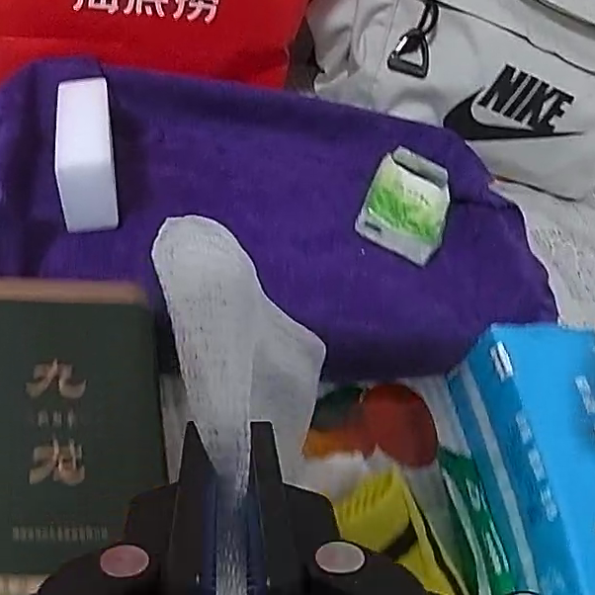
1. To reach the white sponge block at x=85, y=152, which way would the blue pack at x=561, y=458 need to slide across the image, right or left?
left
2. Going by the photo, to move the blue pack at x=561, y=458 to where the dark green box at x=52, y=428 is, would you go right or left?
left
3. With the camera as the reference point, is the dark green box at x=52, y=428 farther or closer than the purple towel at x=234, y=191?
closer
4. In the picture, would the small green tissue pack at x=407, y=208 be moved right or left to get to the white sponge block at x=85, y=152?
left
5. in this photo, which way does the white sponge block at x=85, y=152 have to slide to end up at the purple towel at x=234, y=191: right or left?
right
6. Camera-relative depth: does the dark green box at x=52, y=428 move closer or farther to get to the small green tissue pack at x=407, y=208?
farther
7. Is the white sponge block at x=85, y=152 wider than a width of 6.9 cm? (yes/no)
no
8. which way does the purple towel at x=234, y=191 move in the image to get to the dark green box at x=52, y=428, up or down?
down
